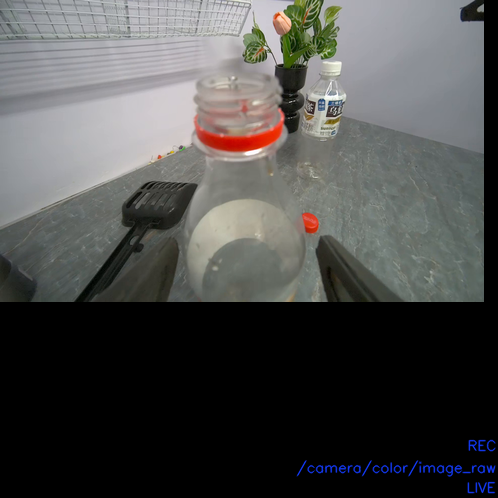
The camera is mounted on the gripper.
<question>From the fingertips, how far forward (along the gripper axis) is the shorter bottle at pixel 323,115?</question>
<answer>22.6 cm</answer>
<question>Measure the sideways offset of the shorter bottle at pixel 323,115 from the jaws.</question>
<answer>Right: 13.8 cm</answer>
